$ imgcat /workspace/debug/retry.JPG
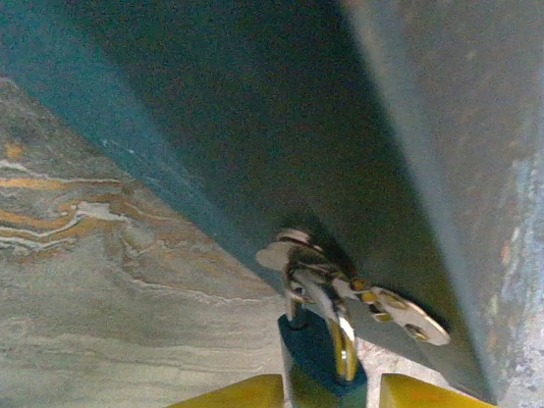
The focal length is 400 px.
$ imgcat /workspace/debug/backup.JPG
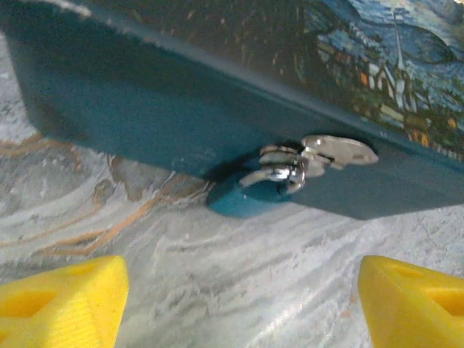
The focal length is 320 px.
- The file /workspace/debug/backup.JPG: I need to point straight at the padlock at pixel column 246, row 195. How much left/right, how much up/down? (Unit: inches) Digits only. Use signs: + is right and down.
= +0.1, -0.5
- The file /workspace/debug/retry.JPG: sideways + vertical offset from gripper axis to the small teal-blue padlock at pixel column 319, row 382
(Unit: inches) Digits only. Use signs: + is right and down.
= -0.1, -0.3
